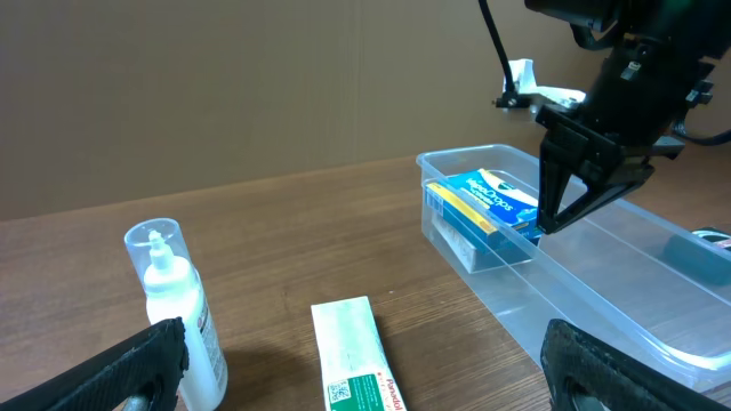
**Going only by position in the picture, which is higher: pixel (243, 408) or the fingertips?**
the fingertips

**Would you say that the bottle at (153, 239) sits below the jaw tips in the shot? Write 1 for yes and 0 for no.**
0

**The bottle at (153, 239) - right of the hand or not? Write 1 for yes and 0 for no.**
0

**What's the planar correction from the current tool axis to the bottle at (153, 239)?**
left by 12.0 cm, down by 3.6 cm

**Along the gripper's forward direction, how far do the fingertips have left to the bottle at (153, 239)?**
~10.7 cm

